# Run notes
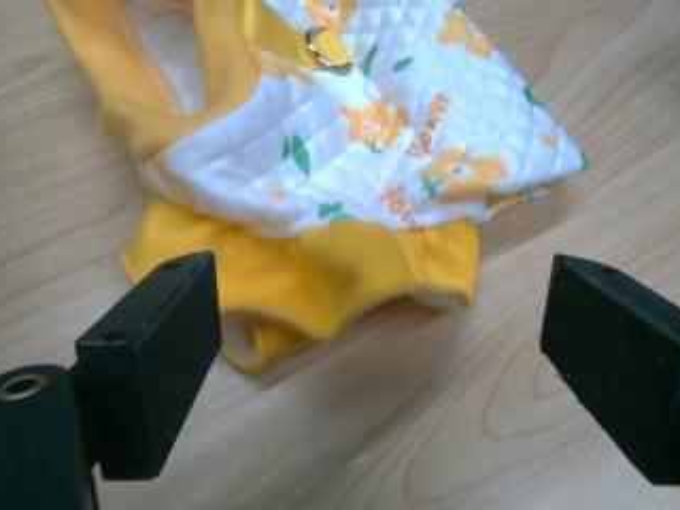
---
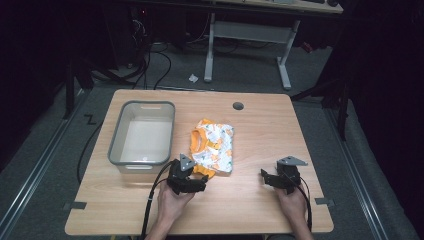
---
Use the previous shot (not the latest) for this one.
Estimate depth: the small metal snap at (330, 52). roughly 7.7 inches
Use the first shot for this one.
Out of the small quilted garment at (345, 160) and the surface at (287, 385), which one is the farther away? the small quilted garment at (345, 160)
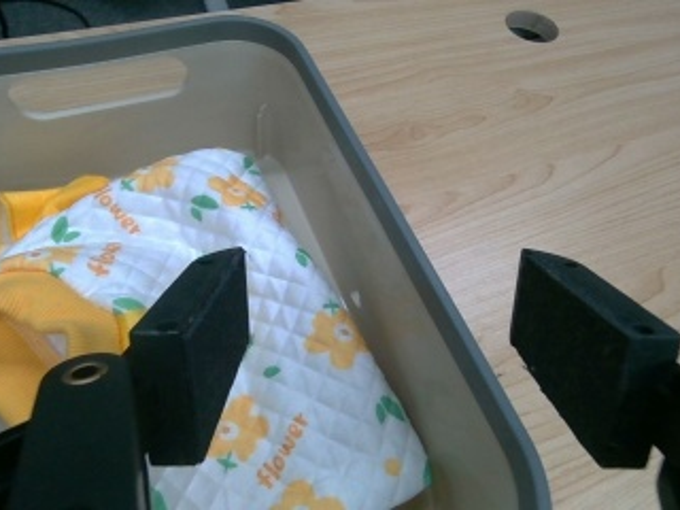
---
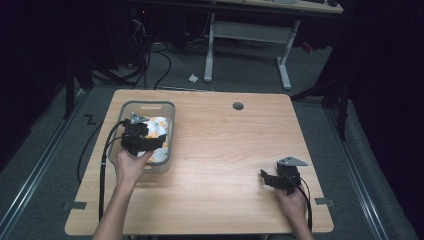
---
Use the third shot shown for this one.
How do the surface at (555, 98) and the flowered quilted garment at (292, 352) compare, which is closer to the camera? the flowered quilted garment at (292, 352)
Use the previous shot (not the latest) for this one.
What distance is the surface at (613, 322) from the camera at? roughly 2.8 inches
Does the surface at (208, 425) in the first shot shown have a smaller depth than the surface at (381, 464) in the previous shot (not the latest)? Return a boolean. true
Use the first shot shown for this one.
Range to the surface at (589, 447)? roughly 5.3 inches
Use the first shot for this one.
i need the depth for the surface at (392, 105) roughly 7.1 inches
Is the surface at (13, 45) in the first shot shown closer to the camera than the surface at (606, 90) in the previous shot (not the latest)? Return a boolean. true
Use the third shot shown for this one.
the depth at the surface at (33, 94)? roughly 8.5 inches
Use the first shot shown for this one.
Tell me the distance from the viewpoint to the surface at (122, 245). roughly 6.0 inches
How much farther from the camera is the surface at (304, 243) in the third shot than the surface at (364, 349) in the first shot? 4.8 inches
